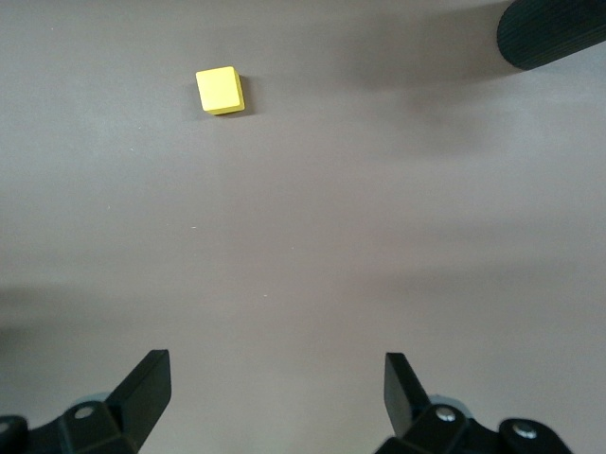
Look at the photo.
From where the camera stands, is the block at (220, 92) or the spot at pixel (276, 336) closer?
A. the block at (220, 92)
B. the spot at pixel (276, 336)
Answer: A.
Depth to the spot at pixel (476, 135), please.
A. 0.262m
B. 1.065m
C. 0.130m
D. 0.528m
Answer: D.
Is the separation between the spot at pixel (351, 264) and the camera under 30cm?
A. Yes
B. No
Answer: B.
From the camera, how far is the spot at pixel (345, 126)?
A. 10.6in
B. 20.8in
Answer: B.
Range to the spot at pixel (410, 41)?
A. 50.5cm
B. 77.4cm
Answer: A.
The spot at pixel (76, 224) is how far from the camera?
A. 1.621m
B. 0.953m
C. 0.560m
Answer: C.
